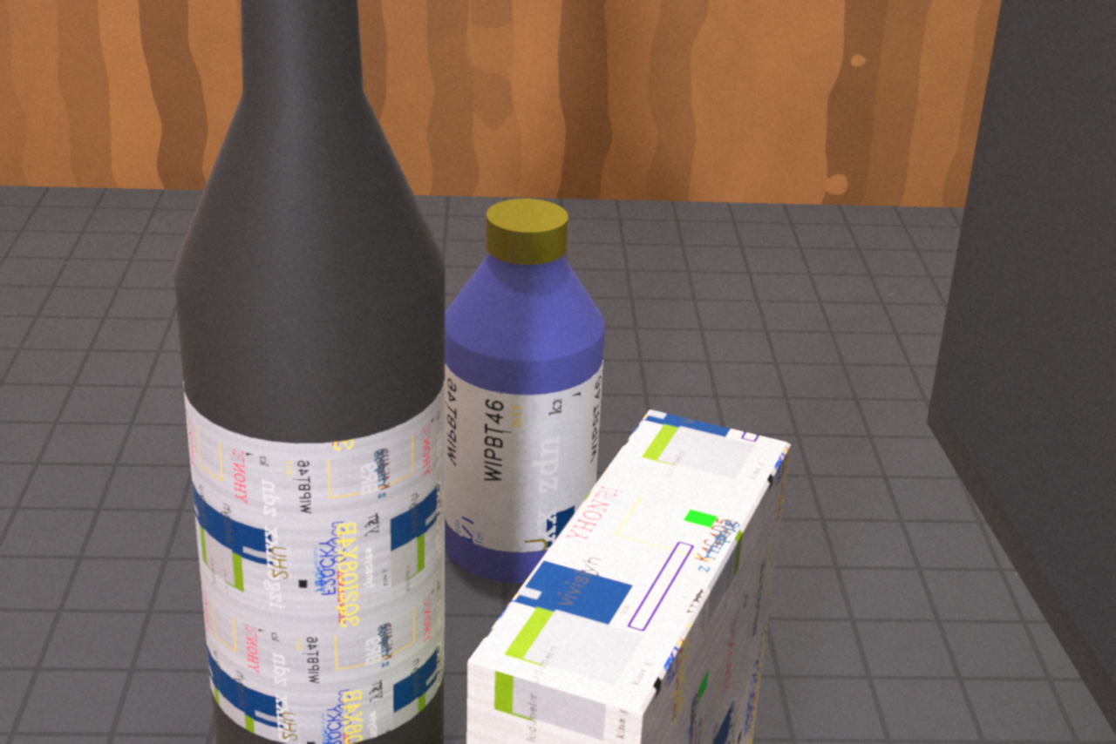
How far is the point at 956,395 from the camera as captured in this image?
1.580 feet

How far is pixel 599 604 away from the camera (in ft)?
1.039

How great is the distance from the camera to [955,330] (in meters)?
0.481

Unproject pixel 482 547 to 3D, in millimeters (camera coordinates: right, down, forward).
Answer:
(-30, 69, 630)

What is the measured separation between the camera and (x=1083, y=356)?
0.396m

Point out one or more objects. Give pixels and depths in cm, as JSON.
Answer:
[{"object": "bottle", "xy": [520, 395], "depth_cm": 59.2}]

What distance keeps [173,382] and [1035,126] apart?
462mm

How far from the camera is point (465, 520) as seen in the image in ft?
2.064

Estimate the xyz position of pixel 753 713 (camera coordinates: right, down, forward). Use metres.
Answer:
(0.050, 0.087, 0.410)

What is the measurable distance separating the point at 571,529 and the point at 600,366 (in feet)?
0.904

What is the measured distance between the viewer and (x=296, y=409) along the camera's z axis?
0.434 metres

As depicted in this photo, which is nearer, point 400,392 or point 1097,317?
point 1097,317

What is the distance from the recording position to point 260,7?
405 mm

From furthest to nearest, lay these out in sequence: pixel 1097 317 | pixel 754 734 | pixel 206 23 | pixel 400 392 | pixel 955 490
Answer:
1. pixel 206 23
2. pixel 955 490
3. pixel 754 734
4. pixel 400 392
5. pixel 1097 317

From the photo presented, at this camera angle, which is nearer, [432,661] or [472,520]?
[432,661]

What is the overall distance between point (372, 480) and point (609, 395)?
32.1cm

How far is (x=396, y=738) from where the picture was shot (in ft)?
1.656

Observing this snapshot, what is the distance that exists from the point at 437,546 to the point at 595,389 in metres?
0.140
